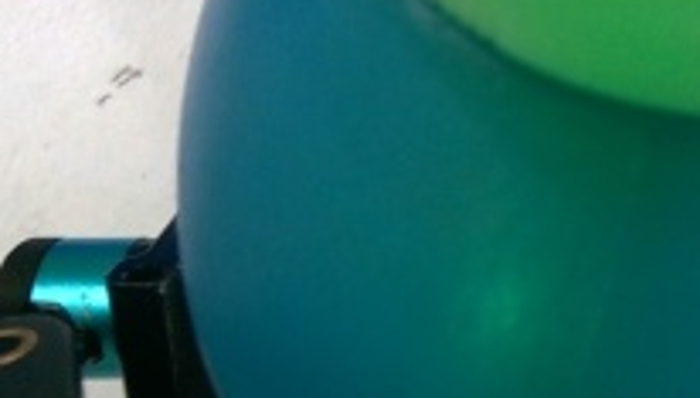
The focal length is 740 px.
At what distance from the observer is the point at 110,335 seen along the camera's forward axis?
85mm

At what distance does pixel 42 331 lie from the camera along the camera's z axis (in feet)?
0.250

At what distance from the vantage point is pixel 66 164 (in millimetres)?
225

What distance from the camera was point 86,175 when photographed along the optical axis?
223mm

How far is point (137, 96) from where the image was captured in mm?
230

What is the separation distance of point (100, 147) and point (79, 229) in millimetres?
25

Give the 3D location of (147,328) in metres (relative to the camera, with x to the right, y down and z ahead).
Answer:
(-0.022, 0.014, 0.085)

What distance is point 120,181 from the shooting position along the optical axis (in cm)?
22.1

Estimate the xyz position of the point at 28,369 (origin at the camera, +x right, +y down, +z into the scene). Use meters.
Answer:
(-0.028, 0.015, 0.070)

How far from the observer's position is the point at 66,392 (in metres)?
0.067

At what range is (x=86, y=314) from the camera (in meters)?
0.086

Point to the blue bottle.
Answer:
(589, 297)
